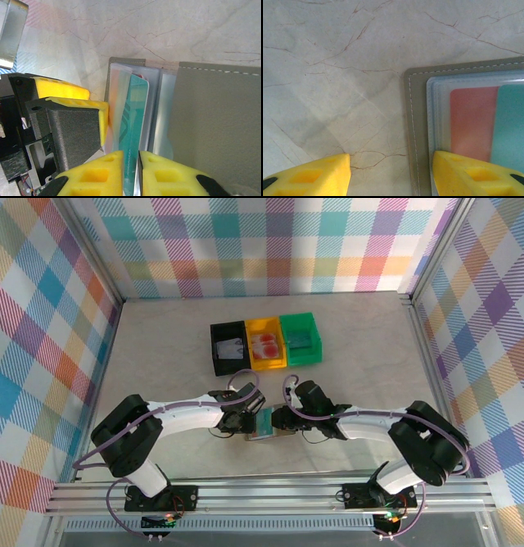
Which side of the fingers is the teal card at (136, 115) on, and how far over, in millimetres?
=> Right 4 mm
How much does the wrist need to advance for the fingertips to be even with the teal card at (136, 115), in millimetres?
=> 26 mm
